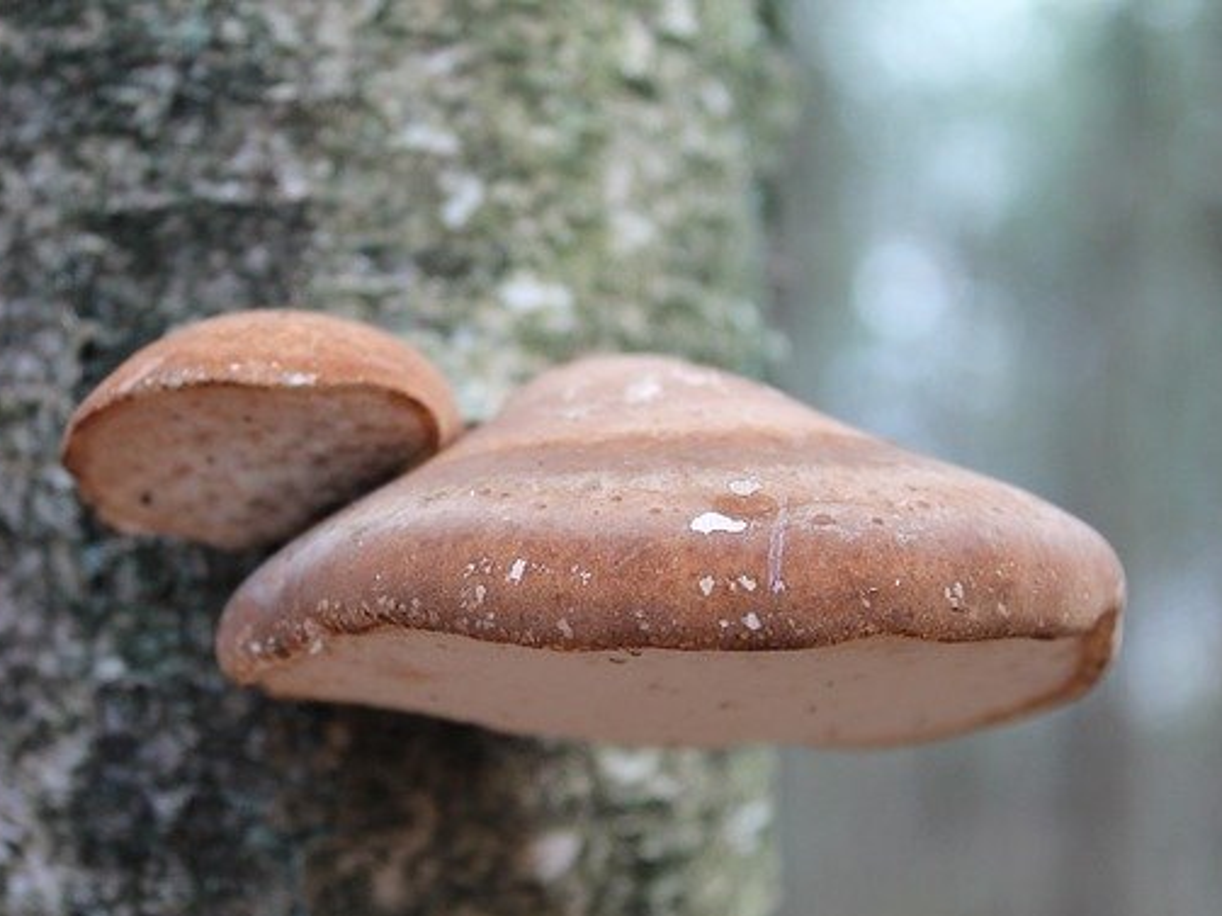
The brown mushroom cap at x=683, y=577 has a depth from the camera of 0.310m.
The spot at pixel x=506, y=302 sits 0.431m from the camera.
The spot at pixel x=224, y=569 is at a depth of 0.408m.
The estimated depth of the spot at pixel x=445, y=78 from the camera is 0.436m.
The spot at pixel x=137, y=611 appears at a camera distance of 0.407m.
